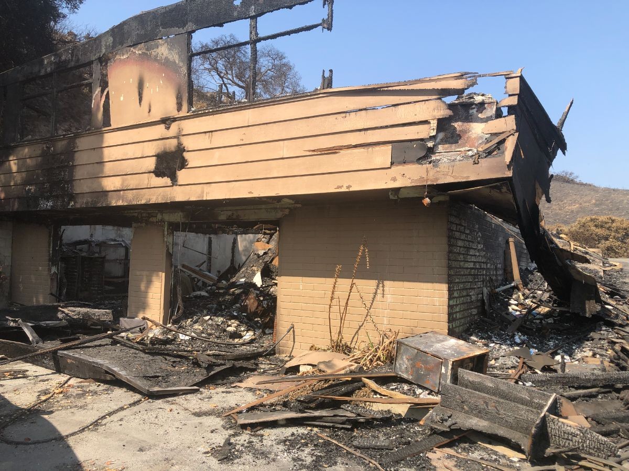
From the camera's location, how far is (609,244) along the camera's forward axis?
2434 cm

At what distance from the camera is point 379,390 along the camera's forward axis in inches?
201

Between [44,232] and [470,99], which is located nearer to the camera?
[470,99]

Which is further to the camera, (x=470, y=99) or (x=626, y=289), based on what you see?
(x=626, y=289)

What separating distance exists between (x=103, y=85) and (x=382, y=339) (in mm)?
8120

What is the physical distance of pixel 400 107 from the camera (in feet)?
19.5

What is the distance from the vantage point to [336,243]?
7316mm

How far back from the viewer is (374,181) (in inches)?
237

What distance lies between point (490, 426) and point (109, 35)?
10.3 meters

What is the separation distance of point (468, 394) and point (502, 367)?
210cm

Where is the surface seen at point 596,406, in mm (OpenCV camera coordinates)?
(3219, 1962, 4695)

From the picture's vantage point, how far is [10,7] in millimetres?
13492

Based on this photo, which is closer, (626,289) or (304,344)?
(304,344)

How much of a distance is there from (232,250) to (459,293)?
39.2 feet

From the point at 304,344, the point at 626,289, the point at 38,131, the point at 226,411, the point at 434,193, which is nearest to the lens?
the point at 226,411

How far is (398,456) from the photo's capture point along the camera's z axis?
3889 mm

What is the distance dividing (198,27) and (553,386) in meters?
8.41

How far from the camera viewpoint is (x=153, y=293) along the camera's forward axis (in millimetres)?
9211

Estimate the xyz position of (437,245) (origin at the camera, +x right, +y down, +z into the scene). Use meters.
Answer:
(1.92, 0.16, 6.43)

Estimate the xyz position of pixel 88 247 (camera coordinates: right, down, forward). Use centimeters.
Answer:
(-810, 44, 1474)

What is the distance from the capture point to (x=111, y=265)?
49.9ft

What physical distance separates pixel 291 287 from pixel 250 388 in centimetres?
214

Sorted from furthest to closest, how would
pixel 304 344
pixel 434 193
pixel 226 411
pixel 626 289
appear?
1. pixel 626 289
2. pixel 304 344
3. pixel 434 193
4. pixel 226 411
